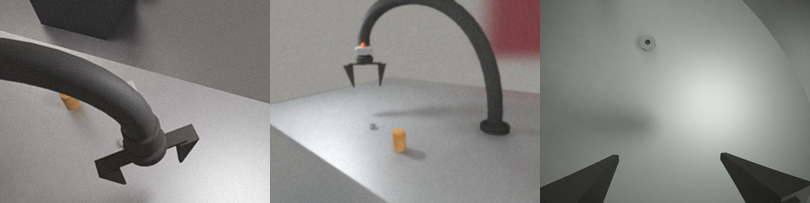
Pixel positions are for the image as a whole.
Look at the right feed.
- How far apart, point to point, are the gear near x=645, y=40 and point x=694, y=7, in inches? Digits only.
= 4.3
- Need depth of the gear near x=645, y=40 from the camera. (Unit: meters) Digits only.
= 0.225
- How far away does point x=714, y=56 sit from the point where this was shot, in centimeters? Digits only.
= 25.1
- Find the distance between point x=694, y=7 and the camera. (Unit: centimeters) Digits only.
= 23.9
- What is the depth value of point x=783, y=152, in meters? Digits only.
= 0.291
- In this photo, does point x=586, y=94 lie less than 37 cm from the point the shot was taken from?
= Yes
